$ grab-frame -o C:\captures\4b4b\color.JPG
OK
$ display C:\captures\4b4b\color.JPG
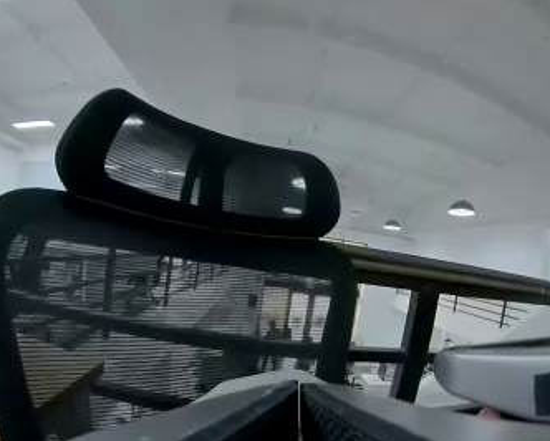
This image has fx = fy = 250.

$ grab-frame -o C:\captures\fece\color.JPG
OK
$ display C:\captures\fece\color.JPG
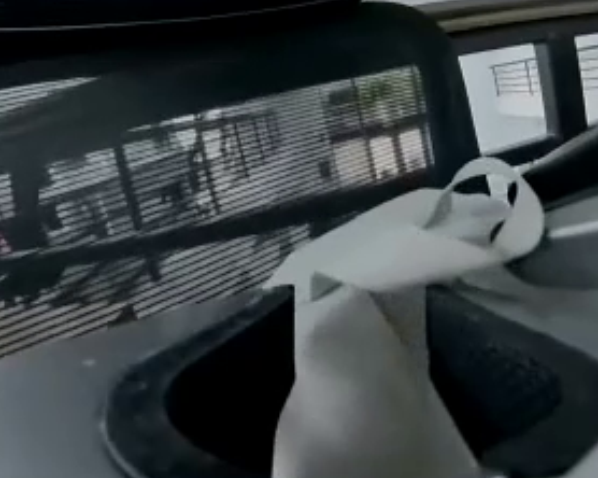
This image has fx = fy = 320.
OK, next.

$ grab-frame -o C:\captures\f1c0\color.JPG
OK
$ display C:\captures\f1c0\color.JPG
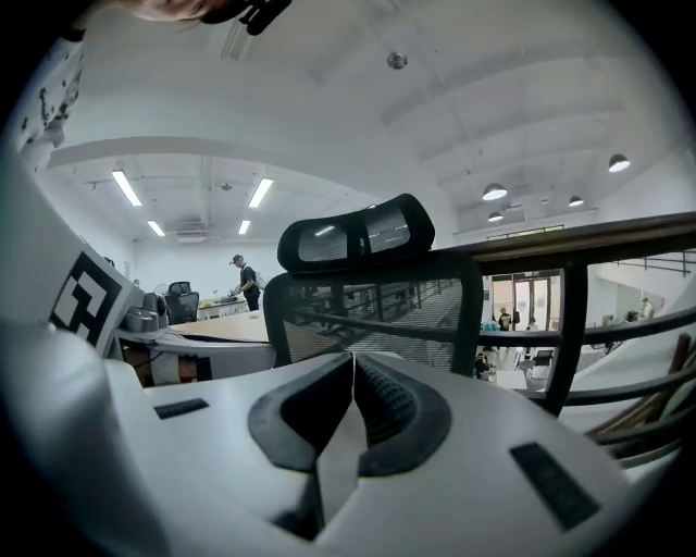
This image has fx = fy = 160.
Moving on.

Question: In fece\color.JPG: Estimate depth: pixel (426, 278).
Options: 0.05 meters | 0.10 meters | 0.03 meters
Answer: 0.10 meters

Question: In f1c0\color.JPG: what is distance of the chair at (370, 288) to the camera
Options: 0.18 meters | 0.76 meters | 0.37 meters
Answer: 0.37 meters

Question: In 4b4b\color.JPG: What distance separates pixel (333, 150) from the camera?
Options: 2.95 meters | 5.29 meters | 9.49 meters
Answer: 5.29 meters

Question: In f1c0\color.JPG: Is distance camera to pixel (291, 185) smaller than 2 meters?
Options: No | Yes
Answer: No

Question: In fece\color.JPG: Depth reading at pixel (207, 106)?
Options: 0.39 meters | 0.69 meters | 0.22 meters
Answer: 0.22 meters

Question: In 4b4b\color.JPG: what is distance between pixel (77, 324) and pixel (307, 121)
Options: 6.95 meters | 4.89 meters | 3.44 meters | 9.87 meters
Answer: 4.89 meters

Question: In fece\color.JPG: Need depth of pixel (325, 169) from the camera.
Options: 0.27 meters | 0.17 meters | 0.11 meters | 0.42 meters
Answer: 0.27 meters

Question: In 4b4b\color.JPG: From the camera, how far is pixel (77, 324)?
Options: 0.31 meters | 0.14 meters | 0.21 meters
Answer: 0.21 meters

